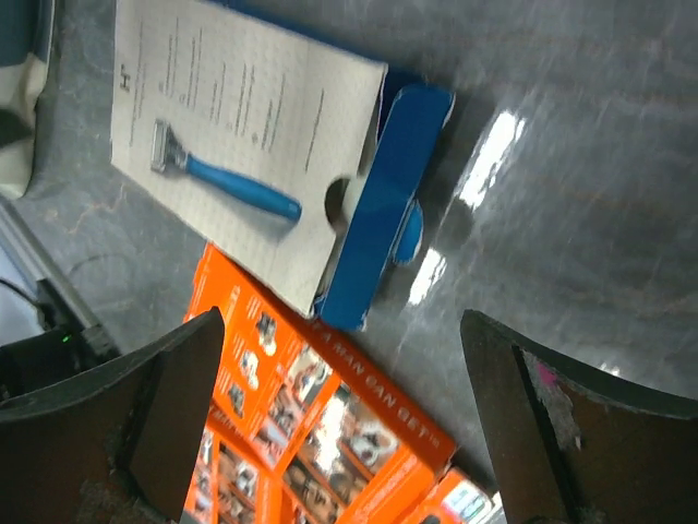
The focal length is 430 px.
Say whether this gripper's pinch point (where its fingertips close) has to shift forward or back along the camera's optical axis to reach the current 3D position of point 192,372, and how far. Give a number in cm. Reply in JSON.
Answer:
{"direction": "back", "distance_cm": 2.8}

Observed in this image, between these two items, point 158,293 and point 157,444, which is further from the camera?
point 158,293

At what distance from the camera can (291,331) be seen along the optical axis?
22.1 cm

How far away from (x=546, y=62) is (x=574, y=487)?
0.444 ft

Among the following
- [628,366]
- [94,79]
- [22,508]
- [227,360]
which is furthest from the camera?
[94,79]

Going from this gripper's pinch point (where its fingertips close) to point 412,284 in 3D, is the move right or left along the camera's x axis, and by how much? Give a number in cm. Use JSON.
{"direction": "right", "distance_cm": 3.3}

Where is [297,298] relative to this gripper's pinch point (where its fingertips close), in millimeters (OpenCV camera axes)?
(-22, -4, 53)

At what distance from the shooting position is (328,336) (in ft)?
0.737

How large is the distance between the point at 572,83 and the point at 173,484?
0.174 m

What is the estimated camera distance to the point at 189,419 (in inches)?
4.65

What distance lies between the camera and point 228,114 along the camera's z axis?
0.681 feet

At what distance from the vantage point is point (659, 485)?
2.33 inches

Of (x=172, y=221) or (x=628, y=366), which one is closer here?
(x=628, y=366)

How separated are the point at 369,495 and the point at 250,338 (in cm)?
10.3

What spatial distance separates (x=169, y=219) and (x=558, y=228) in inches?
10.38

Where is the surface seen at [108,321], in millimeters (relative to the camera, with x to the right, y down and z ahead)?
(-237, 58, 421)

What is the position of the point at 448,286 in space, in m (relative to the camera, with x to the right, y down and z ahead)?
(0.045, 0.010, 0.190)

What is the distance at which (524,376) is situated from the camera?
0.325 feet

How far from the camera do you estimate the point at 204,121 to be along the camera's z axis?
0.719ft

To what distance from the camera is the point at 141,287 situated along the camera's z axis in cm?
36.5

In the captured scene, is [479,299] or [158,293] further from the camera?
[158,293]

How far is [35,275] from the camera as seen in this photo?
1.724 feet

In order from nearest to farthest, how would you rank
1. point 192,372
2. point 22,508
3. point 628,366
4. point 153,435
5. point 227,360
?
1. point 22,508
2. point 153,435
3. point 192,372
4. point 628,366
5. point 227,360

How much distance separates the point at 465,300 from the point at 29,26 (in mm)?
429

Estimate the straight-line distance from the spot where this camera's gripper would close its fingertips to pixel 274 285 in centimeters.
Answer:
7.0

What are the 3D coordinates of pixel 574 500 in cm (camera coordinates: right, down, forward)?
(4.2, 4.4, 7.8)

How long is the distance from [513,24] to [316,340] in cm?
16.1
